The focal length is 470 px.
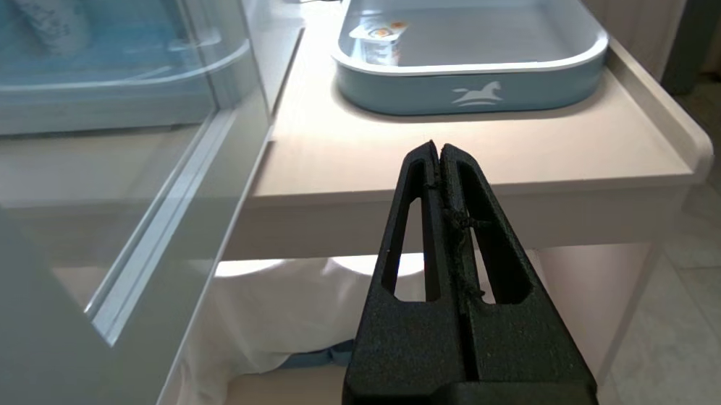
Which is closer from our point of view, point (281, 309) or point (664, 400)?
point (281, 309)

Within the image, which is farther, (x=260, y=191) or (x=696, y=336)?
(x=696, y=336)

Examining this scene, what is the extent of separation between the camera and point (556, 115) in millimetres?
523

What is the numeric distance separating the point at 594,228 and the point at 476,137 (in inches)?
6.32

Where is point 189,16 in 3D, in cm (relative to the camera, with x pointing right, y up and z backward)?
(-14.9, 16.2, -41.7)

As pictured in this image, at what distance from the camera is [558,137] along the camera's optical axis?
1.612 ft

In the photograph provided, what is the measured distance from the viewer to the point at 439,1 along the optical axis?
0.781 metres

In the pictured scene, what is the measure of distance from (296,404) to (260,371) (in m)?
0.085

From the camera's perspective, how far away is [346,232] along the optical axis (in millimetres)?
499

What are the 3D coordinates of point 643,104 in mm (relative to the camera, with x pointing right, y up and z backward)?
(321, 111, -502)

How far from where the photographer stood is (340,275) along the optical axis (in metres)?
0.723

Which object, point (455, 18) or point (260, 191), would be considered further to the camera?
point (455, 18)

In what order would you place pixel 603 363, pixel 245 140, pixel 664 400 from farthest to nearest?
pixel 664 400 > pixel 603 363 > pixel 245 140

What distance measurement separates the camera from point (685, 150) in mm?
433

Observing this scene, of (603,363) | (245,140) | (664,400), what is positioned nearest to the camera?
(245,140)

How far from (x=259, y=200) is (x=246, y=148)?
52 mm

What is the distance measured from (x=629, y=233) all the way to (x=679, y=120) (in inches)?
5.10

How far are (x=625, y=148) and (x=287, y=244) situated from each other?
1.217ft

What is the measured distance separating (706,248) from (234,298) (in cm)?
148.7

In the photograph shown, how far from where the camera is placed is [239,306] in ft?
2.525

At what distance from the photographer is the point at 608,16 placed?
3.272 feet

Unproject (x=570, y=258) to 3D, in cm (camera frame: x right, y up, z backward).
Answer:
(36.2, -9.7, -78.5)

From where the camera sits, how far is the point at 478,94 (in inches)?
20.72
